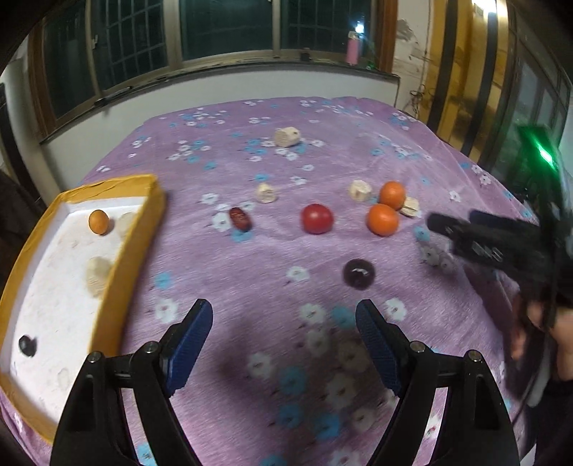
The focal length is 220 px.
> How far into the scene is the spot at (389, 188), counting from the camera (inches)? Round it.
9
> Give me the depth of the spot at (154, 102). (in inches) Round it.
38
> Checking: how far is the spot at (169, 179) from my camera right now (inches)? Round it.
11
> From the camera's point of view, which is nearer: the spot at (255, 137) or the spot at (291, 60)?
spot at (255, 137)
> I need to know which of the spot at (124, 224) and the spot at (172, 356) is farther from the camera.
spot at (124, 224)
